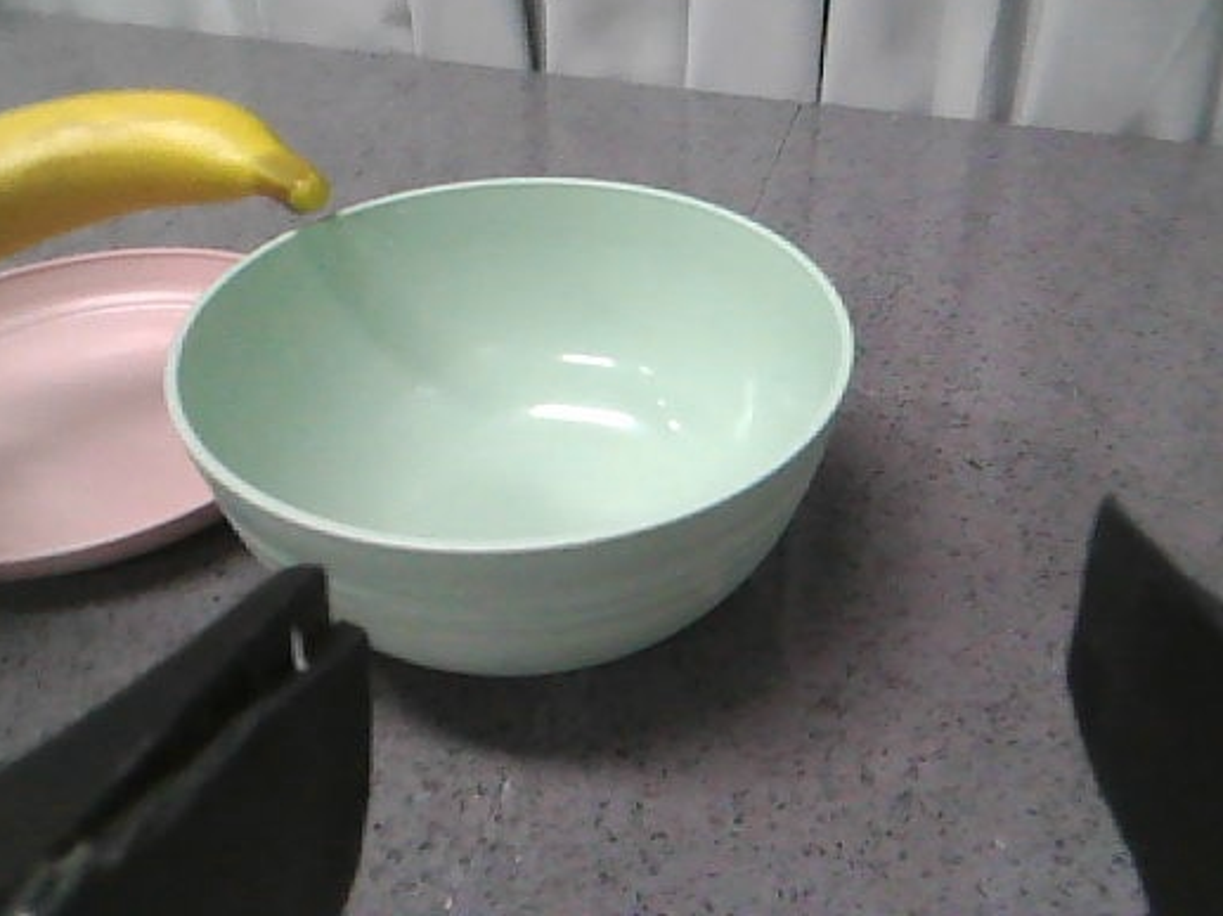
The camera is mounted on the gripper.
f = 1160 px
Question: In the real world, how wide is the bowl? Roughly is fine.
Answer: 17 cm.

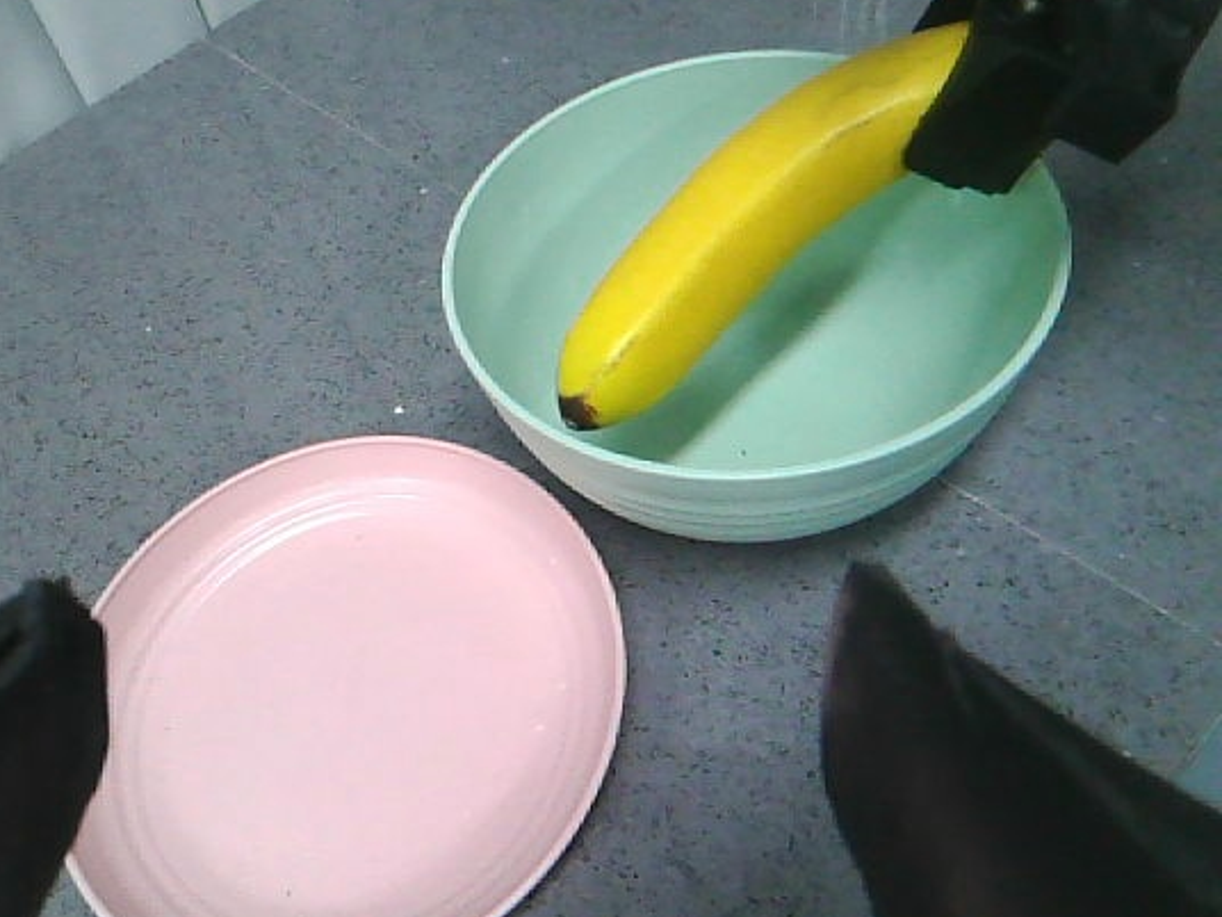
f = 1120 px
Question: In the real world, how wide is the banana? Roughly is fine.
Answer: 4 cm.

